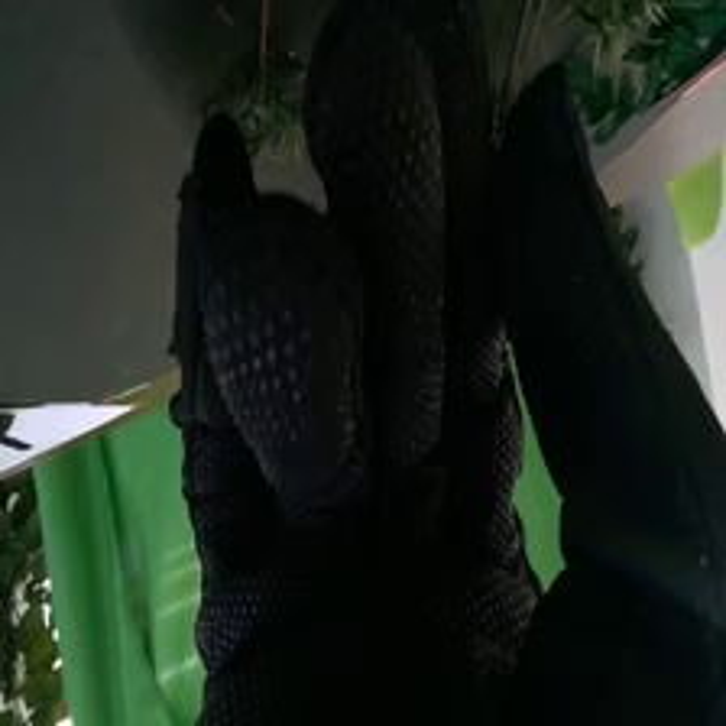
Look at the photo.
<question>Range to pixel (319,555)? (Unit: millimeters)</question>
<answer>About 75 millimeters.</answer>
